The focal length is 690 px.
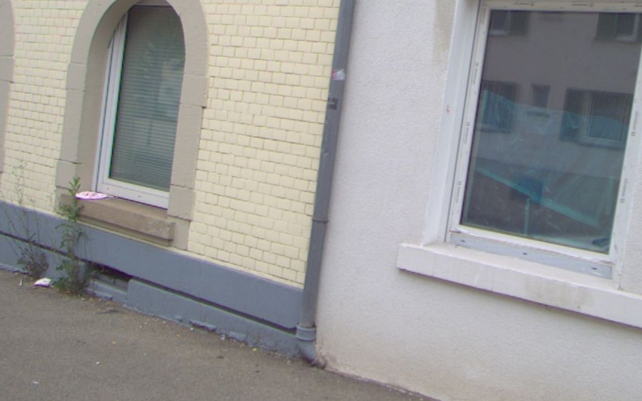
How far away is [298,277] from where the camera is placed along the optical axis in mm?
4856

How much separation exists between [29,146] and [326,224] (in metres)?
3.63

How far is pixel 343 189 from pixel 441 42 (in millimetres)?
1145

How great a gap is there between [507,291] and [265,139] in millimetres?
2120

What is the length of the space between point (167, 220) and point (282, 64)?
5.39ft

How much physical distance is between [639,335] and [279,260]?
2.48 m

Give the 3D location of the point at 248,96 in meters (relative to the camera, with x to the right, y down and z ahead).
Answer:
(-0.52, -0.74, 5.20)

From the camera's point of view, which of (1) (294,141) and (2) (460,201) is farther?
(1) (294,141)

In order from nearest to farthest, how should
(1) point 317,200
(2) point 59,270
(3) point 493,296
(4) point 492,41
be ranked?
(3) point 493,296
(4) point 492,41
(1) point 317,200
(2) point 59,270

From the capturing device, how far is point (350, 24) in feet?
14.8

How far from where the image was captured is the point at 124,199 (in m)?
6.38

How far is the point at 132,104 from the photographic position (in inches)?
263

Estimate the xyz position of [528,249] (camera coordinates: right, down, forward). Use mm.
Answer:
(1242, 286, 4035)

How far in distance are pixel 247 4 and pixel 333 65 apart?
0.95 meters

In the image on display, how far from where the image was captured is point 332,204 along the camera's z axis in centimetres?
469

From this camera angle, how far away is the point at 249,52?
5.20m

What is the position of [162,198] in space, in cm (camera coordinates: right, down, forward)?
(-134, -2, 609)

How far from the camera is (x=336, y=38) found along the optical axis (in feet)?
15.5

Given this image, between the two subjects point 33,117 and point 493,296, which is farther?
point 33,117

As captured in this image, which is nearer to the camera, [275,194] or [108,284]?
[275,194]

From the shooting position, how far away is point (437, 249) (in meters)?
4.29

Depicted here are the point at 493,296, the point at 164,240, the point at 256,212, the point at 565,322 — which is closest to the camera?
the point at 565,322

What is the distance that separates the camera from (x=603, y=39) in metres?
3.82
